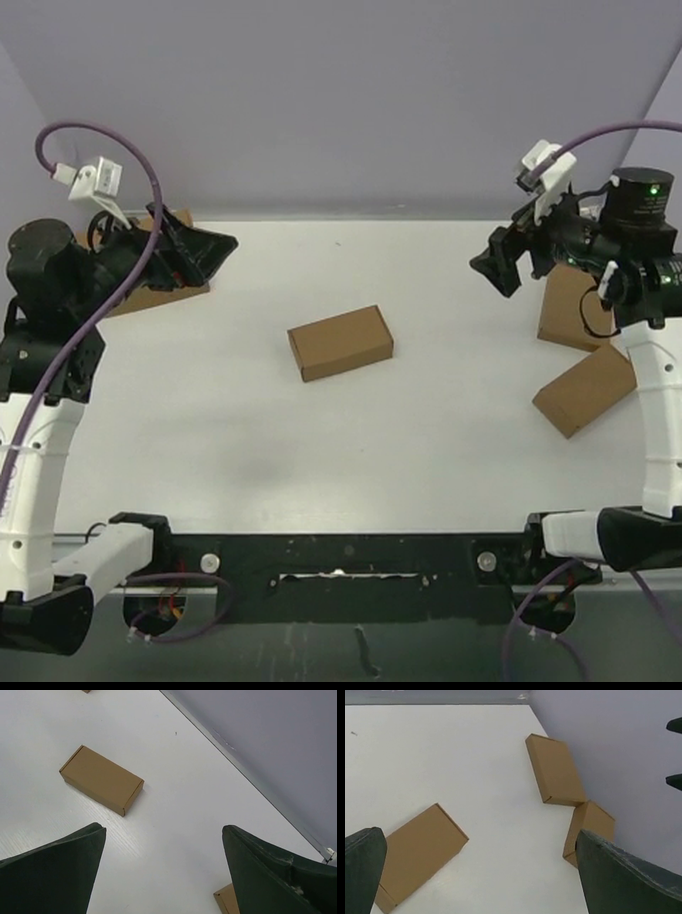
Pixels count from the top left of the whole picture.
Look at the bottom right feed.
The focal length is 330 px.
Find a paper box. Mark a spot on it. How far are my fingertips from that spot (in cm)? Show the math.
Where the fingertips would meet: pixel (479, 833), depth ≈ 15.0 cm
Paper box: pixel (419, 855), depth ≈ 53.0 cm
Forward = object depth - fingertip depth = 53.0 - 15.0 = 38.0 cm
Right of the fingertips ≈ -10.9 cm
Down from the fingertips ≈ 7.7 cm
Straight-line distance = √(forward² + right² + down²) = √(38.0² + (-10.9)² + 7.7²) = 40.3 cm
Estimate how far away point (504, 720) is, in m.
0.918
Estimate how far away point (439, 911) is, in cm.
55.5
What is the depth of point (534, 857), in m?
0.727
